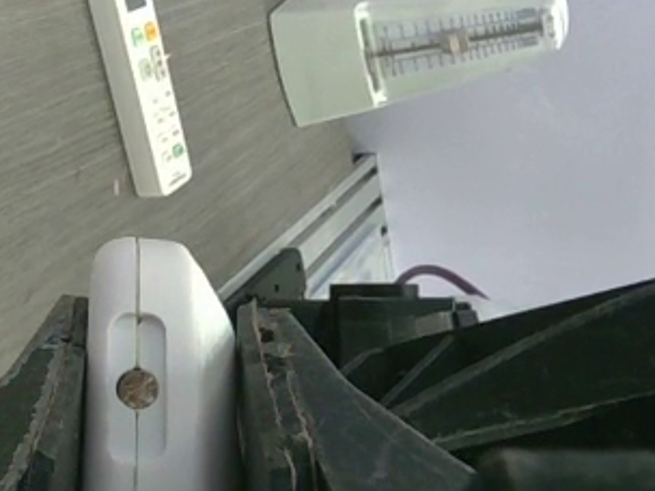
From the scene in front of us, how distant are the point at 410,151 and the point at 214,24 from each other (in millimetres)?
299

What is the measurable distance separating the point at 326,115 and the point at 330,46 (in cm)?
5.8

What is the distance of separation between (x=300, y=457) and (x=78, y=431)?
0.032 meters

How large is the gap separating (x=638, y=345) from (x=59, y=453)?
0.135m

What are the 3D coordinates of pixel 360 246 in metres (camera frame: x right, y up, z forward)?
(0.027, 0.000, 0.851)

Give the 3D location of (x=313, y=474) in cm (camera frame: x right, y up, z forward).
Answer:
(-0.2, -1.9, 8.1)

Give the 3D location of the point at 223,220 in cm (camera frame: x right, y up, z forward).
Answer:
(-7.2, 1.7, 62.0)

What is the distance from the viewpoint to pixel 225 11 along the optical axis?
0.629 metres

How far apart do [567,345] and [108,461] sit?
11.3 cm

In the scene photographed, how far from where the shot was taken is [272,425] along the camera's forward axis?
95 millimetres

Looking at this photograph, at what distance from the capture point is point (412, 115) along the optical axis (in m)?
0.849

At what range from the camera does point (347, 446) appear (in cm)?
8.8

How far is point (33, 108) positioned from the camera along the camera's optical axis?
1.446 feet

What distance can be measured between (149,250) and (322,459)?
0.049 meters

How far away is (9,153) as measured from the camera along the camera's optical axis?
425mm

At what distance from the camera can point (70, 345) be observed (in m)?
0.116

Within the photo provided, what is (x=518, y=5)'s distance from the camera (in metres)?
0.660

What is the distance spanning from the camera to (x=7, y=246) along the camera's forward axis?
0.425 m
